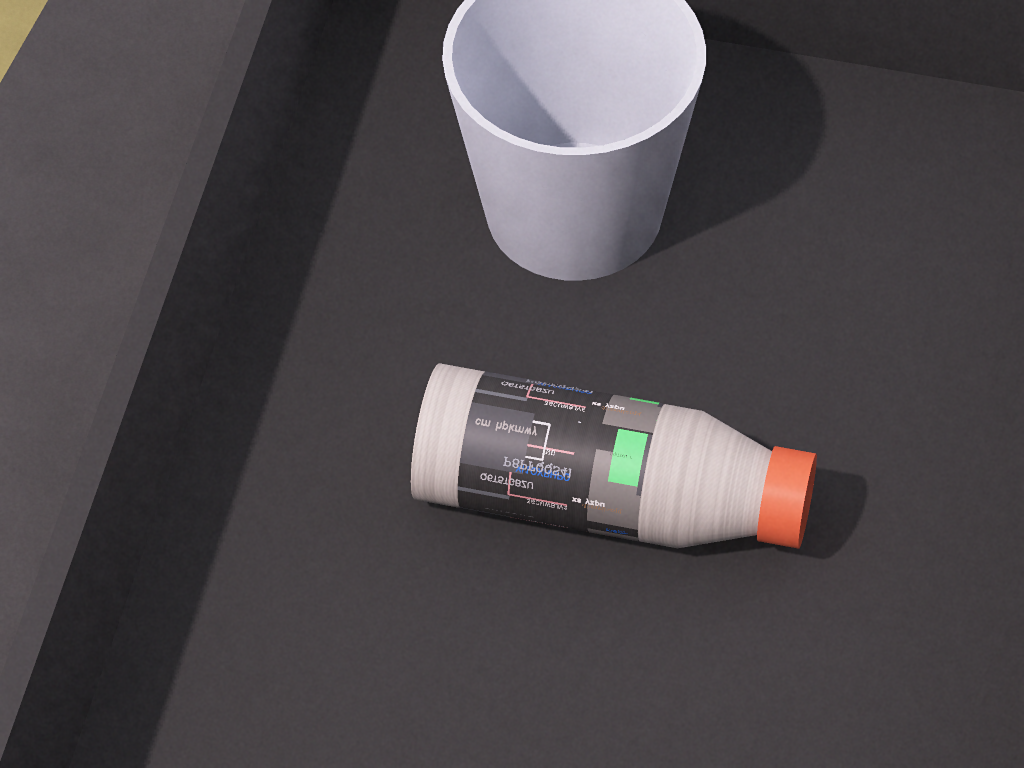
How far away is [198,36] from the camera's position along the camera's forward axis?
1403 mm

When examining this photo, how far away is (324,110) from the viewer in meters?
1.378

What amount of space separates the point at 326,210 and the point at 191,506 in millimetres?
126

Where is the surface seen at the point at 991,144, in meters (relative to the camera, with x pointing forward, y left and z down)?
(1.366, -0.162, -0.081)

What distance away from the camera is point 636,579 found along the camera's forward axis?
4.146ft

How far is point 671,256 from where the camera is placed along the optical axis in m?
1.339

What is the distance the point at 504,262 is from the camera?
4.391ft

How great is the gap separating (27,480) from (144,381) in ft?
0.262

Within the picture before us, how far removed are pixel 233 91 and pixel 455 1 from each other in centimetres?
14.2

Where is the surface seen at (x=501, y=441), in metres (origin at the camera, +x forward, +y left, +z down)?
(1.246, 0.003, 0.018)

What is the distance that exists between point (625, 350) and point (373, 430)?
0.286ft

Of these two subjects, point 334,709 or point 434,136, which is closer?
point 334,709

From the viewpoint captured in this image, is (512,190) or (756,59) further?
(756,59)

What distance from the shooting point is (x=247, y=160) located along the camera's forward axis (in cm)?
131.9

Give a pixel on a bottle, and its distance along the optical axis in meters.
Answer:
(602, 463), 1.241 meters

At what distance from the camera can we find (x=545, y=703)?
123.7cm

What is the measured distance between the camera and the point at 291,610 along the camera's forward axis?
49.55 inches
